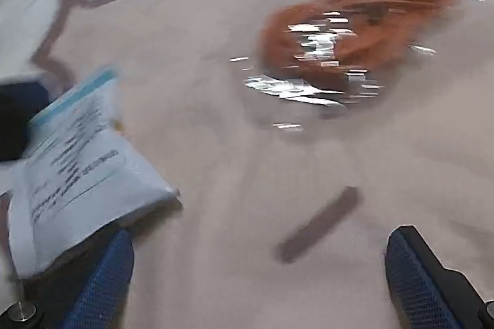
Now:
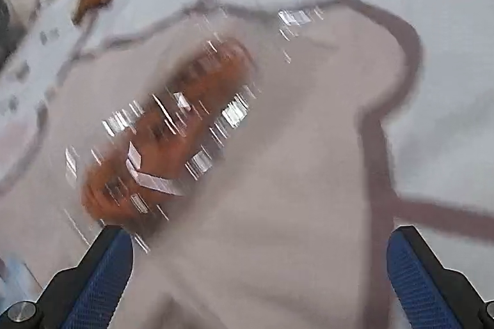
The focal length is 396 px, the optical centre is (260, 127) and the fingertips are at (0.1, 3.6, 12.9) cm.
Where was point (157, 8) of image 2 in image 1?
out of view
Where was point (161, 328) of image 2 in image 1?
[343, 219]
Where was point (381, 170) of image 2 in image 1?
out of view
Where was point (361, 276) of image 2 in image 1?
out of view
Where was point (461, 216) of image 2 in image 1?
out of view
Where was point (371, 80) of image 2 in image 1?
out of view
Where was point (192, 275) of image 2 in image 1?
[372, 171]
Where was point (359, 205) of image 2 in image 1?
out of view
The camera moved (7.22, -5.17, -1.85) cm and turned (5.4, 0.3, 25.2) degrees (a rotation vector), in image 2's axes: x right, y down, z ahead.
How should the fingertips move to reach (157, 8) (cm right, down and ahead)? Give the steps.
Match in image 1: out of view, so can't triangulate
Estimated depth ≈ 29.5 cm
Right of the camera ≈ -8.2 cm
Down from the camera ≈ -9.4 cm
Offset = (right, down, depth) - fingertips = (-8.2, -9.4, 29.5) - (0.1, 3.6, 12.9) = (-8.3, -13.0, 16.6) cm
Between the fingers? no
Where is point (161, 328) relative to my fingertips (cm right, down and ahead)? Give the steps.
Match in image 1: (343, 219)
Lens distortion: noticeable, but triangulation still works here
With the camera's turn undone = (343, 219) rotated by (-5.4, -0.3, -25.2) degrees = (383, 213)
Parallax in x = 383 - 161 = 222 px
Pixels from centre = 383 - 260 = 123 px
Depth = (focal length · move right - pixels from centre · move ahead) / parallax = (396 · 7.22 - 123 · (-1.85)) / 222 = (2859.12 - (-227.55)) / 222 = 3086.67 / 222 = 13.9 cm
Right of the camera ≈ -3.9 cm
Down from the camera ≈ 8.0 cm
Offset = (right, down, depth) - fingertips = (-3.9, 8.0, 13.9) - (0.1, 3.6, 12.9) = (-4.0, 4.4, 1.0) cm
Between the fingers? no
